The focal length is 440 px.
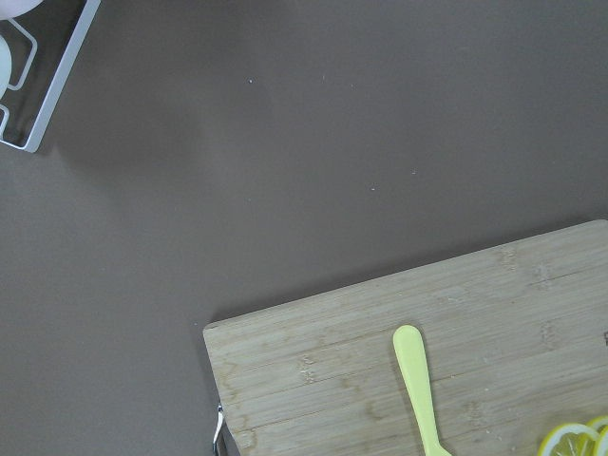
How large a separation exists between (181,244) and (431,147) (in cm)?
21.9

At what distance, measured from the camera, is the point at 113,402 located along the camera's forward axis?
1.175 ft

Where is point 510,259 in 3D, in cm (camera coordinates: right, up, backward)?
(16.0, -2.3, -34.1)

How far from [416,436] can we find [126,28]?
40.1 cm

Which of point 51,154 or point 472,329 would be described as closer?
point 472,329

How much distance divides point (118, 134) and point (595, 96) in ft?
1.290

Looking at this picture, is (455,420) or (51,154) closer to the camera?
(455,420)

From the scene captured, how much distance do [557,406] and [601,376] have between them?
4.1 cm

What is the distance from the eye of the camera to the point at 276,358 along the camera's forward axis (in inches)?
13.44

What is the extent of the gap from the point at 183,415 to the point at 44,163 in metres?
0.236

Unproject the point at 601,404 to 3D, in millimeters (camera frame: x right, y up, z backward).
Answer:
(228, -133, -335)

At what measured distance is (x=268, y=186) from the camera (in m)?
0.362

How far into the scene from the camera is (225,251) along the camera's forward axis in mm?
361

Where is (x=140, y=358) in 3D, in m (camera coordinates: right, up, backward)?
(-0.133, -0.105, -0.359)

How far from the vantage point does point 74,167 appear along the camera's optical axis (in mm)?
363

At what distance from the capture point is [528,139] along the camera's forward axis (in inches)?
14.17

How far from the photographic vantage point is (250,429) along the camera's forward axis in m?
0.339

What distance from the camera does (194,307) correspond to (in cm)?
35.9

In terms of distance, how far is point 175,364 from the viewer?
1.175 feet

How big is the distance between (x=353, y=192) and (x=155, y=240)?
0.167m
